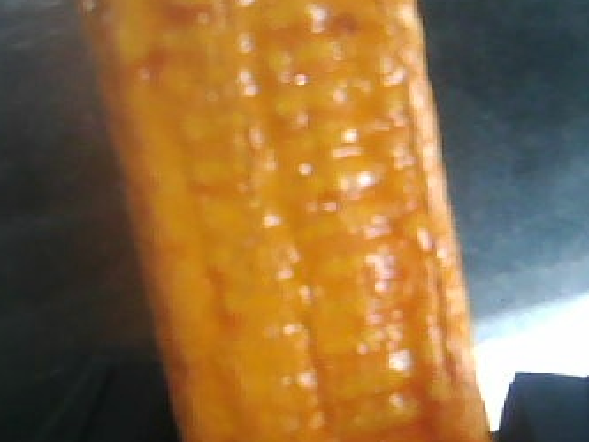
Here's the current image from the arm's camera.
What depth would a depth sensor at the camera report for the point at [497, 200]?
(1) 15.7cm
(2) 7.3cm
1

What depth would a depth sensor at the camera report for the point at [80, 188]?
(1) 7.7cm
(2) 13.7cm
2

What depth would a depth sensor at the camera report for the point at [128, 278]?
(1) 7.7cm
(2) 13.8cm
2

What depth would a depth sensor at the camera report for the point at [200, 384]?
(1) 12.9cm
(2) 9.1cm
2

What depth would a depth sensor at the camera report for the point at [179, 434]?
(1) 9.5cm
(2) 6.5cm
1

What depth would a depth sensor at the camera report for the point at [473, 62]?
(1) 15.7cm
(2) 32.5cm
1

